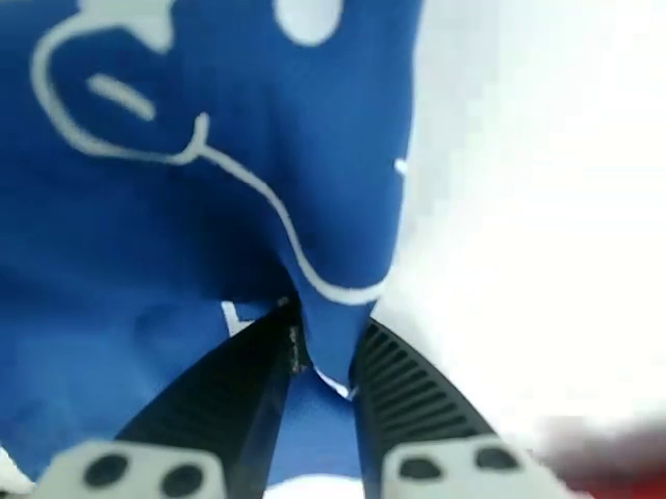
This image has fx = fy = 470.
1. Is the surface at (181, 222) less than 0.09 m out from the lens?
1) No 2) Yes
1) No
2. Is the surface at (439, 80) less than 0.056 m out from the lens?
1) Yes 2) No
2) No
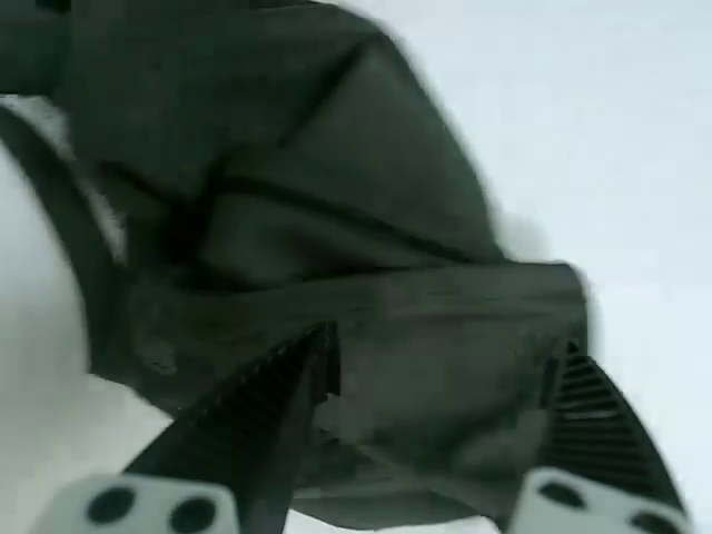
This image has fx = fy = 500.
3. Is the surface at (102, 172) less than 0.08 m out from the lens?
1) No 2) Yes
1) No
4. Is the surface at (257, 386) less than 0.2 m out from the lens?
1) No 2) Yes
2) Yes
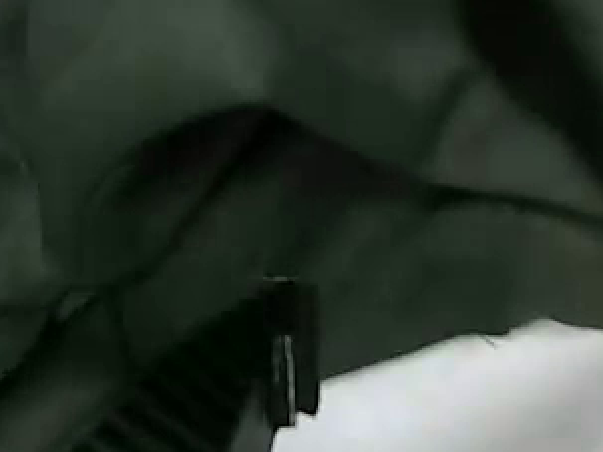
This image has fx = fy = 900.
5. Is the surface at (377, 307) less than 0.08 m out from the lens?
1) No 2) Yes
1) No
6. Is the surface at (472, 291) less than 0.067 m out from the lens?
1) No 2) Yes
1) No
